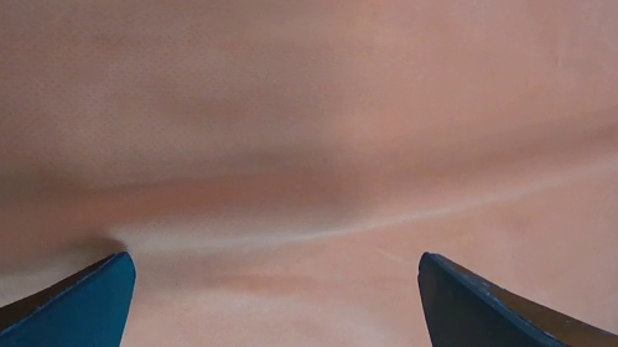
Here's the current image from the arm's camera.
### the depth at the tan cloth at <280, 101> in mm?
Around 150 mm.

